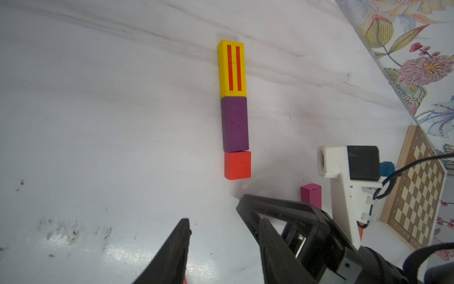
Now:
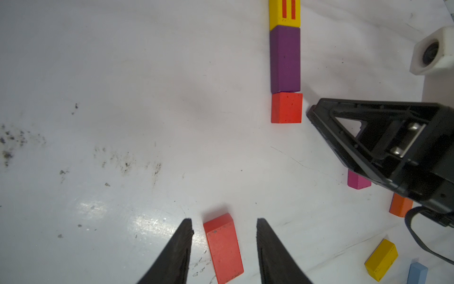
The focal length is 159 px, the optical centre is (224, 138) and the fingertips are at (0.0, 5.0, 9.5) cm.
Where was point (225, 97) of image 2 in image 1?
[179, 158]
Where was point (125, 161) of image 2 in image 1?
[73, 230]
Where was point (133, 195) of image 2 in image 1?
[80, 263]
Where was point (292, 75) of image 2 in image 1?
[240, 137]
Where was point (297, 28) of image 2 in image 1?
[244, 97]
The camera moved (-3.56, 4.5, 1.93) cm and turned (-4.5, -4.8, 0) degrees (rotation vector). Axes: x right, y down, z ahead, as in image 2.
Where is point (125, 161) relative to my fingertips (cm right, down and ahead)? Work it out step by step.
Match in image 1: (73, 230)
Lens distortion: small, but non-square pixels can throw off triangulation
Depth by eye ≈ 13.5 cm
Right of the camera ≈ -8.4 cm
Down from the camera ≈ 1.8 cm
From the fingertips = (right, down, depth) - fingertips = (-8.4, 1.8, 13.5) - (0.0, 5.0, 9.5) = (-8.4, -3.2, 4.0) cm
Between the fingers? no
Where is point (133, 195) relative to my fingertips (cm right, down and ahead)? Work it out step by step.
Match in image 1: (80, 263)
Lens distortion: small, but non-square pixels can throw off triangulation
Depth by eye ≈ 14.0 cm
Right of the camera ≈ -8.1 cm
Down from the camera ≈ 4.7 cm
From the fingertips = (right, down, depth) - fingertips = (-8.1, 4.7, 14.0) - (0.0, 5.0, 9.5) = (-8.1, -0.3, 4.5) cm
Between the fingers? no
